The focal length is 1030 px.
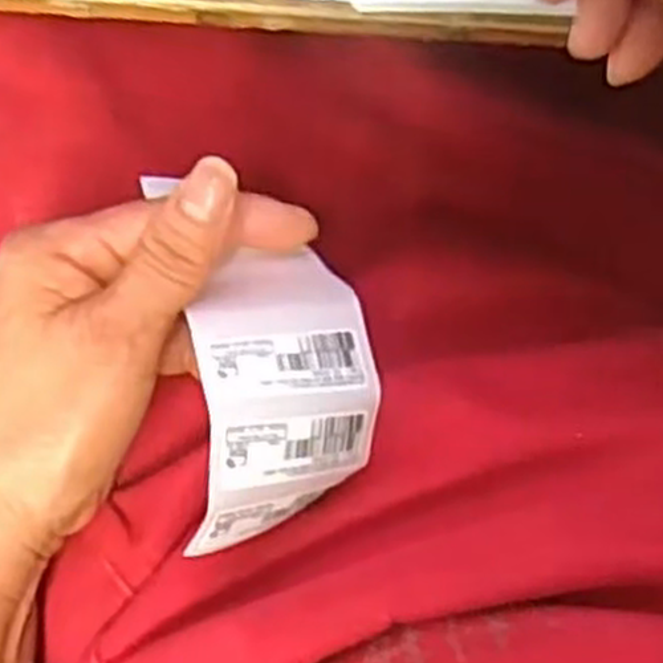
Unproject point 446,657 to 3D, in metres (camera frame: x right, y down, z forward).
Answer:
(0.029, 0.082, 0.259)

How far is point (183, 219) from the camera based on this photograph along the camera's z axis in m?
0.295

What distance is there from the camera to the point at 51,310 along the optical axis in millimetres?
292

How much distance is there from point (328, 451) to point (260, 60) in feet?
0.664

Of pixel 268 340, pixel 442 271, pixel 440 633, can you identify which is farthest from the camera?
pixel 442 271

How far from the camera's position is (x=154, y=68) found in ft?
1.343

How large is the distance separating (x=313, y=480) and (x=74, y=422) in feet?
0.225

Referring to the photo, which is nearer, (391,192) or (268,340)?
(268,340)

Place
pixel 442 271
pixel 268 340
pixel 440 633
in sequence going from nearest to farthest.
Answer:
pixel 440 633 < pixel 268 340 < pixel 442 271

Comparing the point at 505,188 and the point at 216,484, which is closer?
the point at 216,484

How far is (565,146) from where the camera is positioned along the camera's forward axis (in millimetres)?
426

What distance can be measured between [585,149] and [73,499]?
0.827 feet

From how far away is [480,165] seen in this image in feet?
1.398

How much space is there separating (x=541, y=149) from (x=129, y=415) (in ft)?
0.724

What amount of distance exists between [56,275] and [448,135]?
19.7cm

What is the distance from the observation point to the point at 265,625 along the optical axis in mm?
276

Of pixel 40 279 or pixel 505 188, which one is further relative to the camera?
pixel 505 188

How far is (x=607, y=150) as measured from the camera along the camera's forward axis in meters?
0.421

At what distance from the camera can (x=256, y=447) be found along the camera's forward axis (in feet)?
0.933

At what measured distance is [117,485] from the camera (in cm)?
33.8

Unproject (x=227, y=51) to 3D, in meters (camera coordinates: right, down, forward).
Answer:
(-0.043, -0.116, 0.430)

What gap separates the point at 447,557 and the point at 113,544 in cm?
12.0

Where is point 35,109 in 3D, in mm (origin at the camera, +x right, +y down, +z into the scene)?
(-104, -78, 371)
